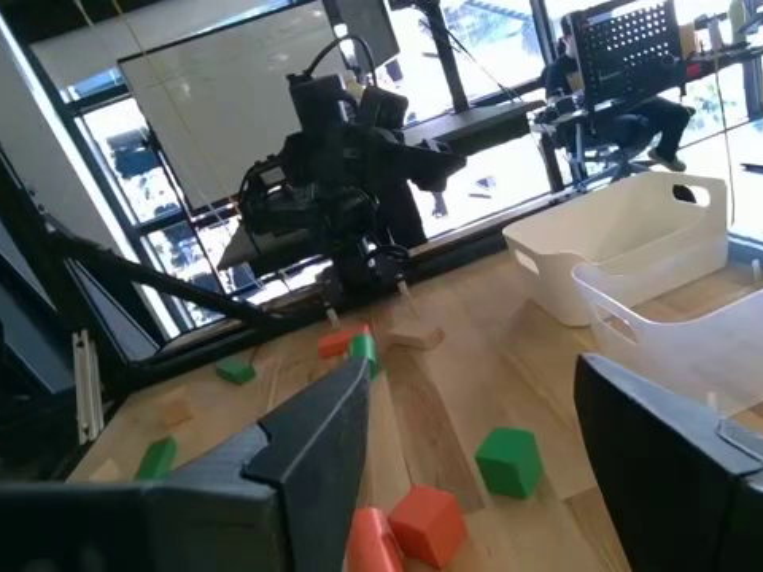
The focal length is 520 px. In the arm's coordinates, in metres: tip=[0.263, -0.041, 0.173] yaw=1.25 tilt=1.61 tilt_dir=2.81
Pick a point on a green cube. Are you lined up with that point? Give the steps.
Green cube: pixel (511, 458)
Where the gripper would land, going straight down: below the picture
Gap right in the picture ≈ -0.007 m
Gap up in the picture ≈ 0.170 m
Picture right, in the arm's axes = (cos(yaw), sin(yaw)) = (cos(1.25), sin(1.25)) = (0.315, 0.949)
Picture up, in the arm's axes = (-sin(yaw), cos(yaw)) = (-0.949, 0.315)
Move = gap right × picture right + gap up × picture up = -0.007 × (0.315, 0.949) + 0.170 × (-0.949, 0.315) = (-0.164, 0.047) m
New position = tip + move = (0.263, -0.041) + (-0.164, 0.047) = (0.099, 0.006) m
Length of the move = √((-0.164)² + 0.047²) = 0.171 m
Lined up (within 0.02 m)? 0.171 ≥ 0.02, so no
